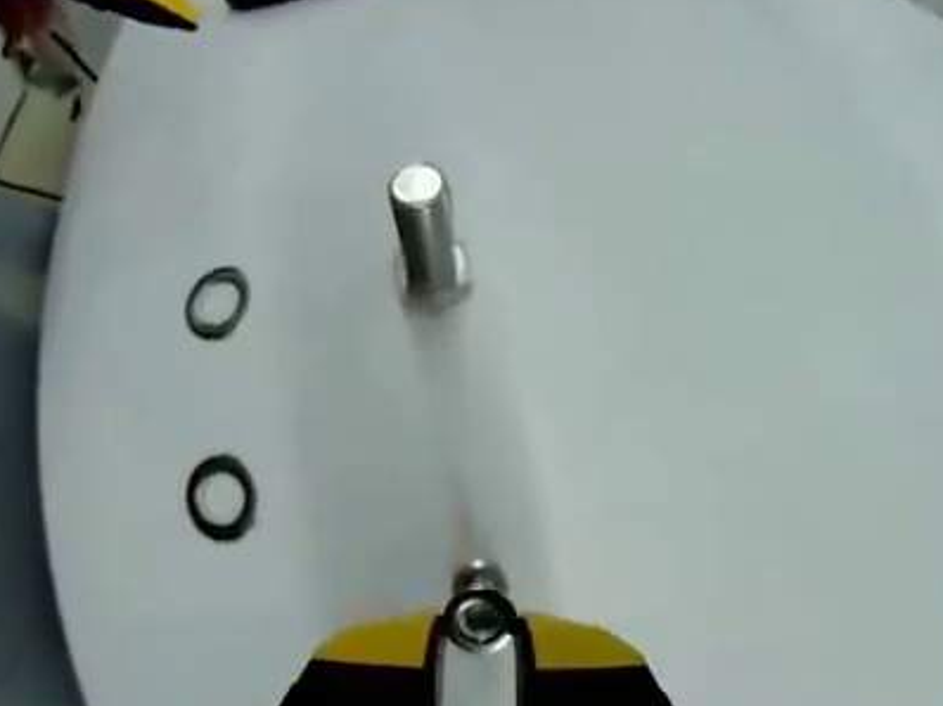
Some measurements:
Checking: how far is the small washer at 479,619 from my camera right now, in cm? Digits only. 12.1
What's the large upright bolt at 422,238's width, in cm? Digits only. 1.9
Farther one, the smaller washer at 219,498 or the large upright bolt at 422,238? smaller washer
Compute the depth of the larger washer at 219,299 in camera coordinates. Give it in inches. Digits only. 8.1
